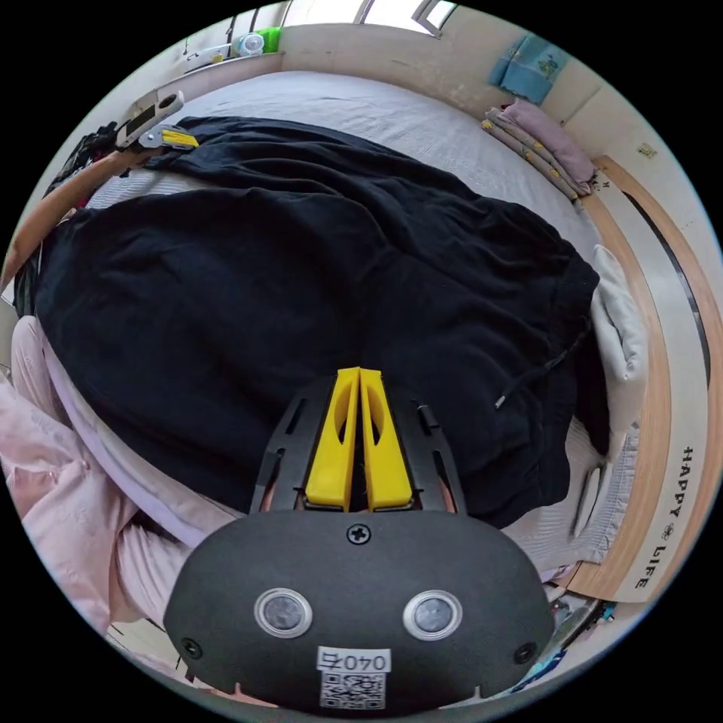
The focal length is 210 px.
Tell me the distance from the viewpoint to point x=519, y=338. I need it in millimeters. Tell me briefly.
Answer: 217 mm.
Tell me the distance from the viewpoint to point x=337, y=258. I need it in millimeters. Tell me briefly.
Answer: 179 mm.
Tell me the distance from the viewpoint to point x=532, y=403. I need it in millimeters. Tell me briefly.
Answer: 206 mm.
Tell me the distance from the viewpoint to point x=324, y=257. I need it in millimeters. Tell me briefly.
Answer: 176 mm.
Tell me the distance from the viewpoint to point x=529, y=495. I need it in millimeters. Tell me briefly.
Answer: 181 mm.
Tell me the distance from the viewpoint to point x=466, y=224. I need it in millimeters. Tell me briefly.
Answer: 248 mm.
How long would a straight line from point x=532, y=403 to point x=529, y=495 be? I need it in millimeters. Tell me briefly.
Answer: roughly 116 mm
